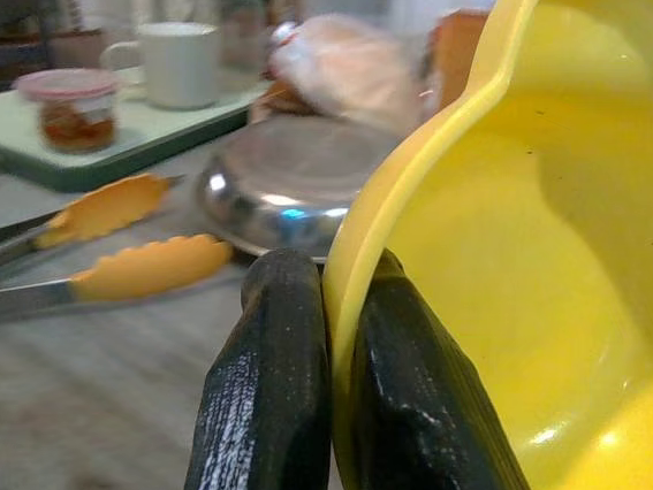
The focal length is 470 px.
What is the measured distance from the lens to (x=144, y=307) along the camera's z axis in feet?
0.85

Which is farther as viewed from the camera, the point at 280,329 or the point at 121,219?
the point at 121,219

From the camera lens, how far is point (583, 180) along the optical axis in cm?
12.8

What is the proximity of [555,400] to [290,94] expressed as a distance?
1.135ft

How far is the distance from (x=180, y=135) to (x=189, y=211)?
0.13 m

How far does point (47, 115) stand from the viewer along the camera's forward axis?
380 millimetres

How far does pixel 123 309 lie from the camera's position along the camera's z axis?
257mm

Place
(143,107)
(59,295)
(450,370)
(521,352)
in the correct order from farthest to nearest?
(143,107) → (59,295) → (521,352) → (450,370)

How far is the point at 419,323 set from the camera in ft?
0.21

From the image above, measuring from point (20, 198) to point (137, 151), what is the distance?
4.00 inches

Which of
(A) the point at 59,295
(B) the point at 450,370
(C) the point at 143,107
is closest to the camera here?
(B) the point at 450,370

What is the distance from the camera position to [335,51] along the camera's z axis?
0.38 m

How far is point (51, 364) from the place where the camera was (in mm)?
223

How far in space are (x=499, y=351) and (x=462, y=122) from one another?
8.3 centimetres

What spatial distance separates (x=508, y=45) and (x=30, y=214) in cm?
37.1

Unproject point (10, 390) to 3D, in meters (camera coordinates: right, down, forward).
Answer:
(-0.143, 0.066, 0.209)

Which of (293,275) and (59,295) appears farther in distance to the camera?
(59,295)

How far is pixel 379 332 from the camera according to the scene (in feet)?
0.21

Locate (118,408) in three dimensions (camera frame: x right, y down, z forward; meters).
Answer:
(-0.092, 0.072, 0.204)

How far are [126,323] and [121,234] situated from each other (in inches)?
3.87

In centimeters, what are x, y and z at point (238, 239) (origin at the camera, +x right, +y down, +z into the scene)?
(-5.3, -0.3, 28.3)

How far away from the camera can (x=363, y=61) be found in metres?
0.39

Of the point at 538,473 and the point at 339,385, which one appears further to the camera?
the point at 538,473
